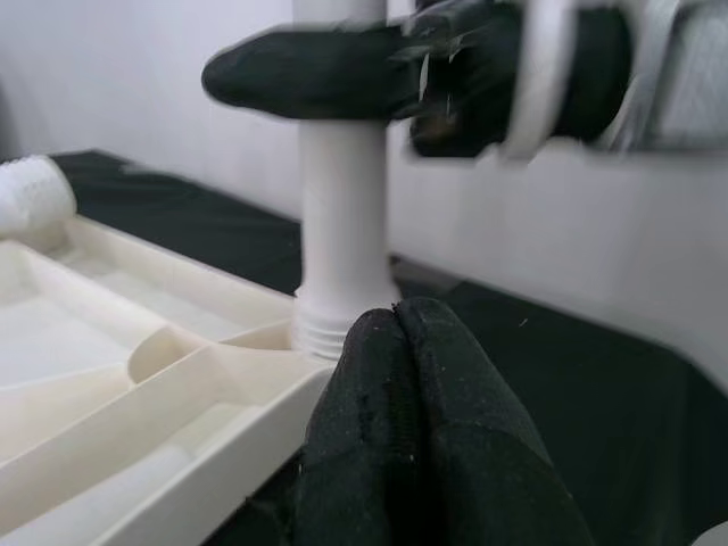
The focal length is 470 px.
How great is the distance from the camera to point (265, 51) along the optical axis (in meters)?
0.152

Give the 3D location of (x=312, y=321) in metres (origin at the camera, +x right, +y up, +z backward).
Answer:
(-0.027, -0.023, -0.222)

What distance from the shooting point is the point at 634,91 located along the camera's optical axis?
0.140 m

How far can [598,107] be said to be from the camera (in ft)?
0.471

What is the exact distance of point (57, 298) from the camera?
1.052 feet

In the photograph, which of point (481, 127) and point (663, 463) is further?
point (663, 463)

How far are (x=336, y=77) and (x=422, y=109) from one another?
0.030 meters

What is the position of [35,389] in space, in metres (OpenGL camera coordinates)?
(-0.147, -0.052, -0.204)

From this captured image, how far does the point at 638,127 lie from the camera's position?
0.144m

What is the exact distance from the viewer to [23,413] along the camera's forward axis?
0.197m

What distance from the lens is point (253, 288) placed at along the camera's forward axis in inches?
11.43

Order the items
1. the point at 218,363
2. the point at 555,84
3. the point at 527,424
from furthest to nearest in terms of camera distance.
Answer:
the point at 218,363 → the point at 555,84 → the point at 527,424

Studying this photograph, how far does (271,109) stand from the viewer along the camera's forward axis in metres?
0.164

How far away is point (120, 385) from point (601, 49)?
234 millimetres

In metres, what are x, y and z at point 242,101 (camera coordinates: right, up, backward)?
(-0.044, 0.060, -0.162)

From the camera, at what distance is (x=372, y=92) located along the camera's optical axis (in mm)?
153

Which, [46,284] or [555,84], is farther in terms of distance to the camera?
[46,284]

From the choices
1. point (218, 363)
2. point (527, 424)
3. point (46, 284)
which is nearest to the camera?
point (527, 424)

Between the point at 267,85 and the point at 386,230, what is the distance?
0.087m

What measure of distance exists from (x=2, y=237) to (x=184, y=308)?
156 millimetres

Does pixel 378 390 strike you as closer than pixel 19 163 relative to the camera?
Yes

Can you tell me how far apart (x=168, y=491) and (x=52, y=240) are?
0.311 meters

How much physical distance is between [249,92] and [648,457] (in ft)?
0.872
